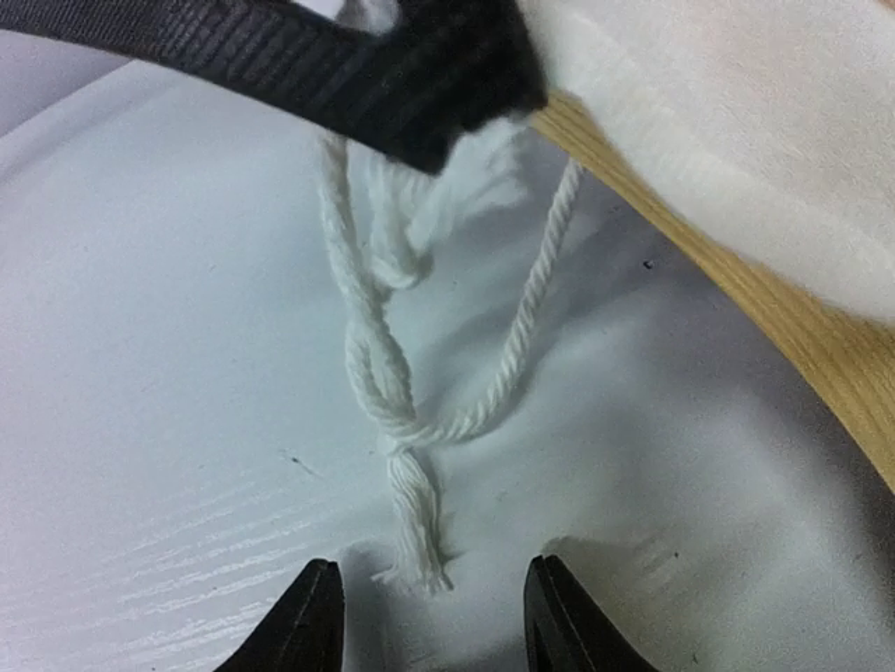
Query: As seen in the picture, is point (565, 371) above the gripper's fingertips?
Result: Yes
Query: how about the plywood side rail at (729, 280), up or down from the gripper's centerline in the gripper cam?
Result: Up
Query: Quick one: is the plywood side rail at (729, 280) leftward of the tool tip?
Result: No
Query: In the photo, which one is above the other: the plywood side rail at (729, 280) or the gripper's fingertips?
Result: The plywood side rail at (729, 280)
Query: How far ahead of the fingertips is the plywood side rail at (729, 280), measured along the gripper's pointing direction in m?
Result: About 0.010 m
